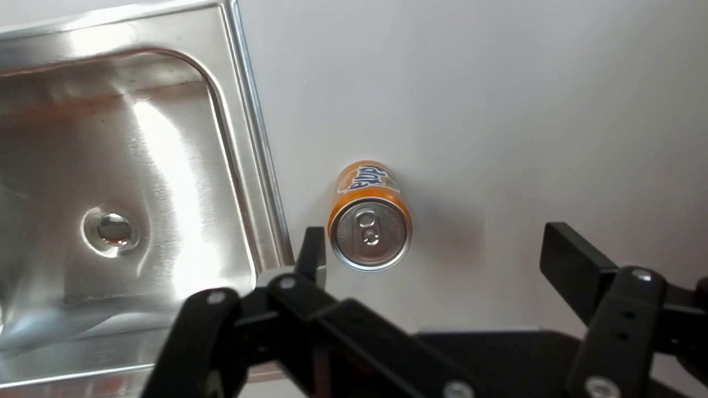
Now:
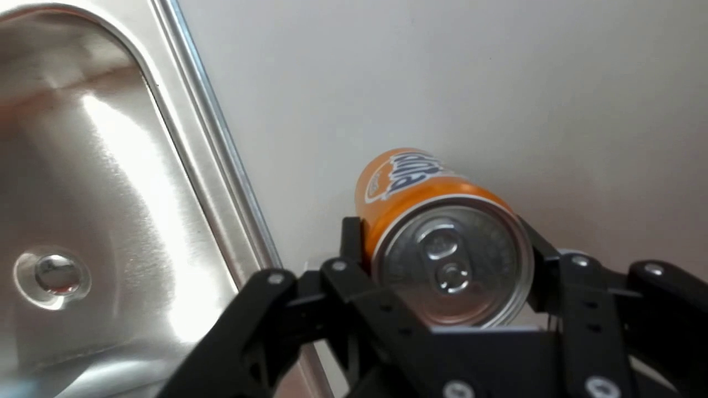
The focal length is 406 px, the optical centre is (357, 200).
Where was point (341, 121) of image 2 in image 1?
[348, 153]
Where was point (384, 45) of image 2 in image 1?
[386, 105]
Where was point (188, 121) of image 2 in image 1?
[241, 139]
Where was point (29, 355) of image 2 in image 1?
[80, 288]
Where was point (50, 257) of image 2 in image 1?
[110, 215]
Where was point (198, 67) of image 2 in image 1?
[254, 103]
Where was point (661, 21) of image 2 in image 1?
[591, 117]
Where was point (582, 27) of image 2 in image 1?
[532, 113]
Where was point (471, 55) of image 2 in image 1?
[448, 121]
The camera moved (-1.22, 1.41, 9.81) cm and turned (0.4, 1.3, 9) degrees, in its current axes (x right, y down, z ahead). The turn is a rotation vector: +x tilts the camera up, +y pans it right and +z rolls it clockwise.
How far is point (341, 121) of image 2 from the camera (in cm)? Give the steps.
Same point in image 1: (348, 153)
Lens distortion: small
Without the rotation = (348, 153) rotated by (-0.4, -1.3, -9) degrees = (332, 159)
Shift in y = 159 − 121 = 38 px
Pixels from centre = 159 − 200 = -41 px
Depth = (focal length × move down − pixels from centre × move ahead) / shift = (406 × 1.41 − (-41) × 9.81) / 38 = (572.46 − (-402.21)) / 38 = 974.67 / 38 = 25.6 cm
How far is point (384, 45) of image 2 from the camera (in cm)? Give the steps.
Same point in image 1: (386, 105)
Lens distortion: small
Without the rotation = (386, 105) rotated by (-0.4, -1.3, -9) degrees = (362, 105)
Shift in y = 105 − 45 = 60 px
Pixels from centre = 105 − 200 = -95 px
Depth = (focal length × move down − pixels from centre × move ahead) / shift = (406 × 1.41 − (-95) × 9.81) / 60 = (572.46 − (-931.95)) / 60 = 1504.41 / 60 = 25.1 cm
